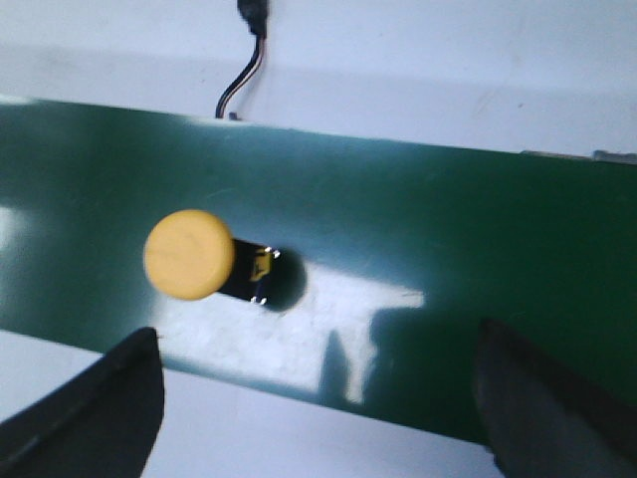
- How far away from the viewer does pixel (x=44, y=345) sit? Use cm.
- 36.3 centimetres
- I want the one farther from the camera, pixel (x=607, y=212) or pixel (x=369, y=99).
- pixel (x=369, y=99)
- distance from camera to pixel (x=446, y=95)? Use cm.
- 33.8 centimetres
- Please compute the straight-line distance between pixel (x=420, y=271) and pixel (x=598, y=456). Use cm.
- 18.2 centimetres
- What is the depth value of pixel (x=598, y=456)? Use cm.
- 7.0 centimetres
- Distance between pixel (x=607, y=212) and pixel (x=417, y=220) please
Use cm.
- 9.0 centimetres
